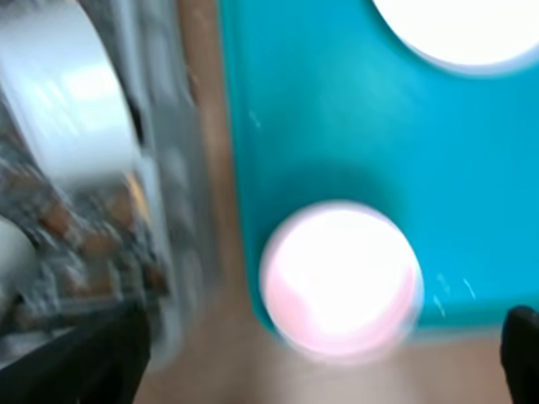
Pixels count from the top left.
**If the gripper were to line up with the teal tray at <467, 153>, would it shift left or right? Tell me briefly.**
I'm going with right.

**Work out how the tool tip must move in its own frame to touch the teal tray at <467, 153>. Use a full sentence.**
It's 4.7 inches to the right, 2.7 inches down and 10.1 inches forward.

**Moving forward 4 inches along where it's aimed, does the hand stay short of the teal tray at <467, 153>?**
yes

